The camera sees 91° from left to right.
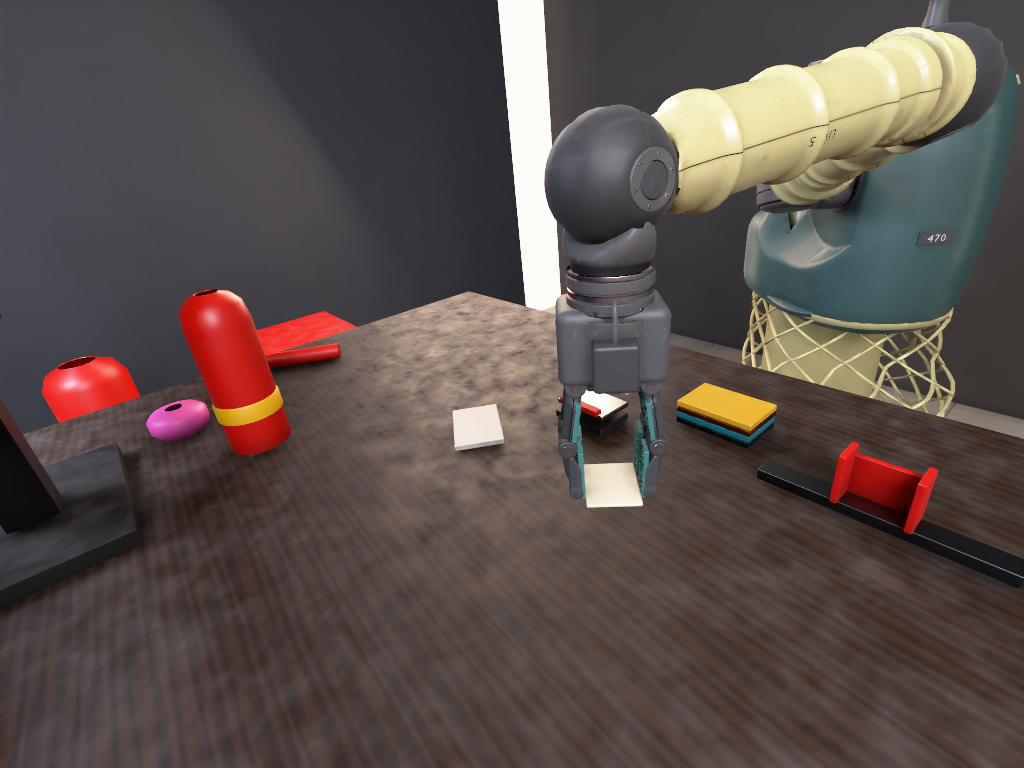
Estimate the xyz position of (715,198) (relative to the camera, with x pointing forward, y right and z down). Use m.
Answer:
(0.356, 0.143, -0.131)

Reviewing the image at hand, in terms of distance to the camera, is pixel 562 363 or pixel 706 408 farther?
pixel 706 408

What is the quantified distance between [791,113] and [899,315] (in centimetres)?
91.6

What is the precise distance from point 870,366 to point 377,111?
226.3 centimetres

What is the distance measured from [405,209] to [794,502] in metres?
2.413

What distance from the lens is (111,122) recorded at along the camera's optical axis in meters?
1.802

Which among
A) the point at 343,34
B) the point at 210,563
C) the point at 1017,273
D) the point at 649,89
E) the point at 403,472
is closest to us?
the point at 210,563

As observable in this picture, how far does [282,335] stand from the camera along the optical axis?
1958 mm

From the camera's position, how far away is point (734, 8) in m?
2.148

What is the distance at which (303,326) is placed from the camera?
6.671 feet

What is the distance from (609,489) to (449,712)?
0.791 ft

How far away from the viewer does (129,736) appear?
17.78 inches

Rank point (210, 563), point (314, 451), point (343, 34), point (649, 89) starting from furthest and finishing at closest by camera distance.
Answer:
point (649, 89)
point (343, 34)
point (314, 451)
point (210, 563)

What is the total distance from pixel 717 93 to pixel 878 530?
1.697ft

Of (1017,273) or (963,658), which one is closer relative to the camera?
(963,658)

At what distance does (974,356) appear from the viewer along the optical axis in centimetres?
195.2

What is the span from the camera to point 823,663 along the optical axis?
0.447m

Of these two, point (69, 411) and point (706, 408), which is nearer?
point (706, 408)

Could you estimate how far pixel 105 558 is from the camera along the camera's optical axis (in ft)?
2.166

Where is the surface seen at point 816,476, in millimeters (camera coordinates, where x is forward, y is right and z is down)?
(668, 403, 122)

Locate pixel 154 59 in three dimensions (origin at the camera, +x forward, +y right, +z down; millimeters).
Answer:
(1828, -1294, -1174)

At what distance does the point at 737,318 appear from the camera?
104.19 inches

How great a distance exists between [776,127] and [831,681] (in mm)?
450
